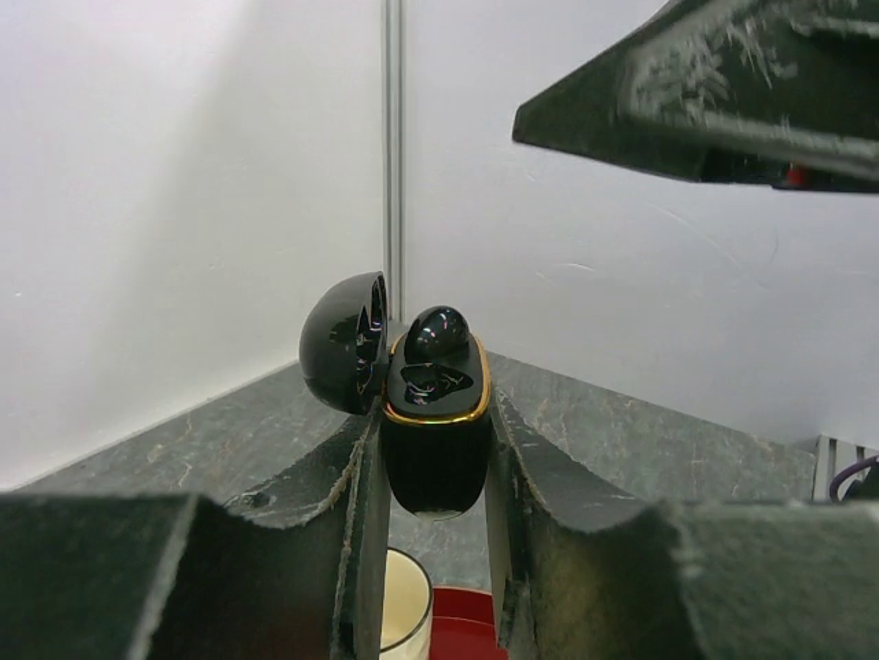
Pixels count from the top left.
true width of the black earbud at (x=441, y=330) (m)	0.016
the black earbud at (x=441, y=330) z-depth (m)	0.129
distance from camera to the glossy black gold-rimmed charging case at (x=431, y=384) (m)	0.120
